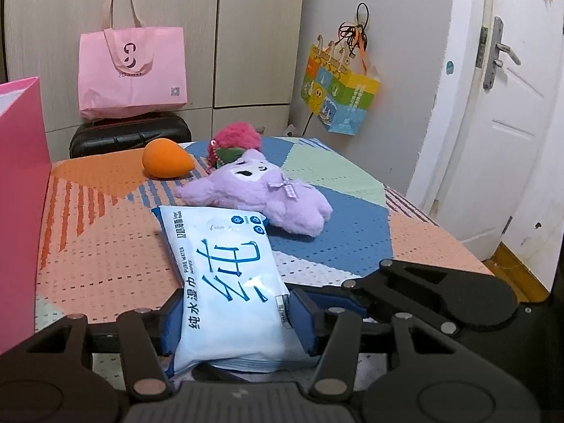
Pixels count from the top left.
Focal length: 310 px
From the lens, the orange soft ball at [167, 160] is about 29.3 cm away.
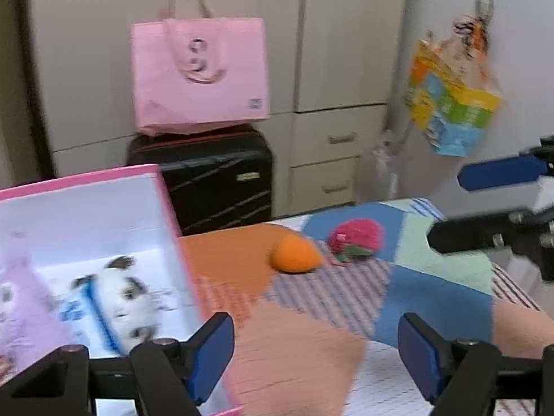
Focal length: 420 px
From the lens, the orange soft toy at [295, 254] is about 44.6 cm away.
